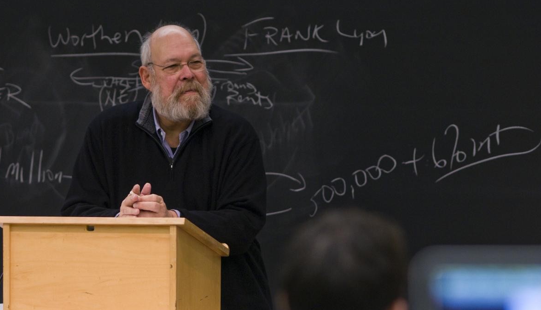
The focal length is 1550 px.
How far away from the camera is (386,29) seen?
8.71 metres

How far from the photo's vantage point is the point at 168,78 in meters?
6.21

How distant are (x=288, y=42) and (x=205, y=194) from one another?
3.12 metres

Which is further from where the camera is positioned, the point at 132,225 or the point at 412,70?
the point at 412,70

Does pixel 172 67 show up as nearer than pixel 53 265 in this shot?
No

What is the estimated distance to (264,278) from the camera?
233 inches

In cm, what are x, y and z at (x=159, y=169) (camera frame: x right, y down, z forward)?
(-42, 5, 589)

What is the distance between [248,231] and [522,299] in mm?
4053

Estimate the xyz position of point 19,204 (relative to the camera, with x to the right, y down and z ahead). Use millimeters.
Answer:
(-1444, 287, 8898)

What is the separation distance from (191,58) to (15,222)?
1.82 meters

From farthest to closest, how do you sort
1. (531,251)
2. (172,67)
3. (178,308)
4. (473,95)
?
(473,95), (172,67), (178,308), (531,251)

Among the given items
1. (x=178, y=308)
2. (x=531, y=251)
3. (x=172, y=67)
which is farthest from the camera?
(x=172, y=67)

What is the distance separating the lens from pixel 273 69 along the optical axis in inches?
346

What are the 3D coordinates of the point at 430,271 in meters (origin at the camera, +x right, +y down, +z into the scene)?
(0.16, 0.11, 1.52)

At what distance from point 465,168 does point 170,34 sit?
2.80 meters

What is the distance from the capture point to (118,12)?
9015 mm

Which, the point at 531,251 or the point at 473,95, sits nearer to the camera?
the point at 531,251

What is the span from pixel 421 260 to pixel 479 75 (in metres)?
7.12

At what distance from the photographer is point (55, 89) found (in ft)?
29.4

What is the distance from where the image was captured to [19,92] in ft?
29.5

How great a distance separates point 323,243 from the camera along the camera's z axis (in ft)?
6.08

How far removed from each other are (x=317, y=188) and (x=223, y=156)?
2.81 meters

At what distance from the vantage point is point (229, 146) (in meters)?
5.93
